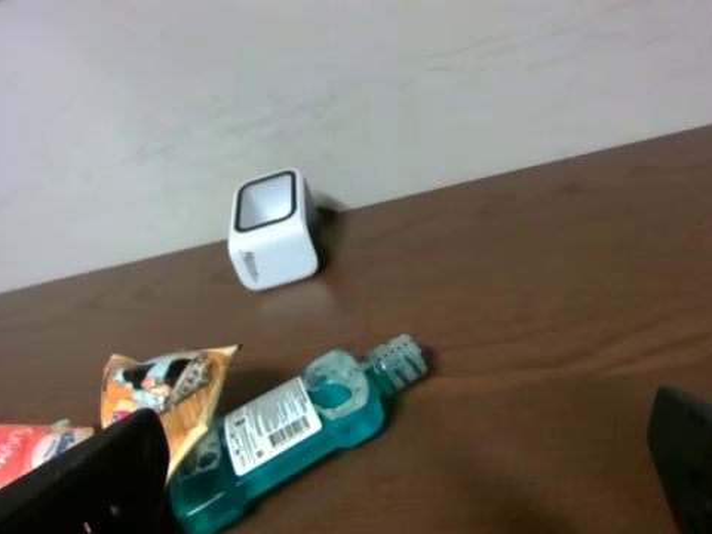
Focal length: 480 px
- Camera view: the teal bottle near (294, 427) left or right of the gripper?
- Left
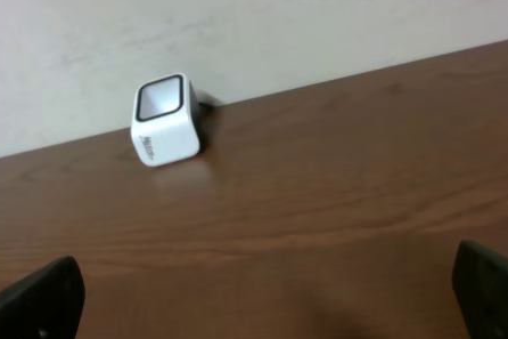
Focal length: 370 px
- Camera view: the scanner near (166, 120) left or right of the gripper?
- Left
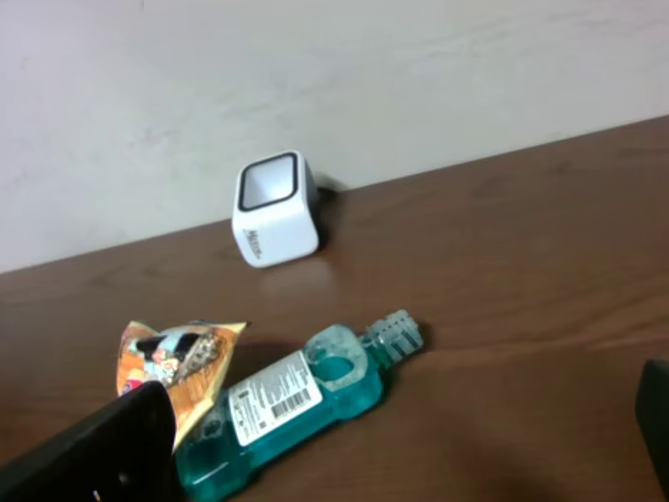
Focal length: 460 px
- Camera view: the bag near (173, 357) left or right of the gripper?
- Left
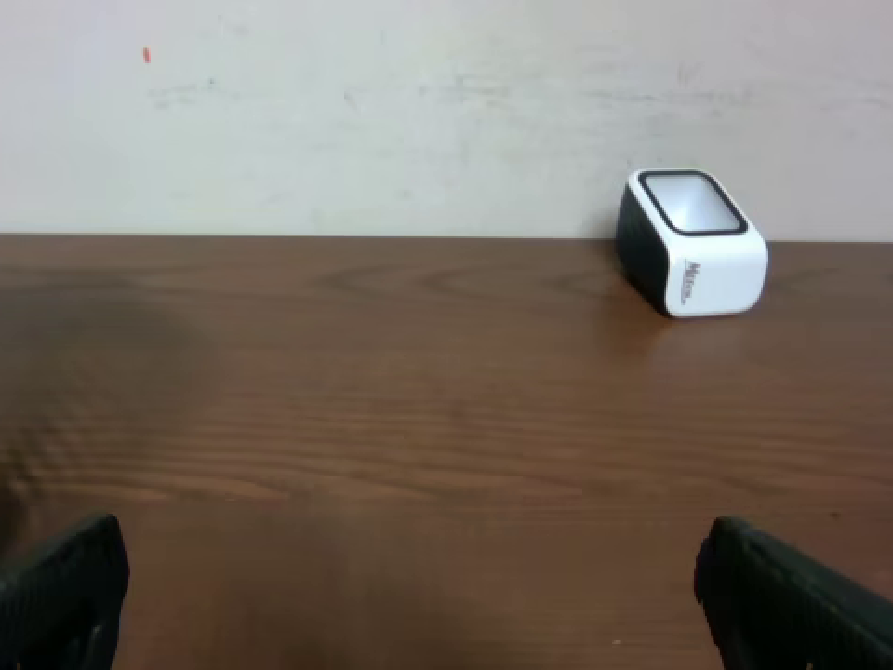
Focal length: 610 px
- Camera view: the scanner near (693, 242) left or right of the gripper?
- Right
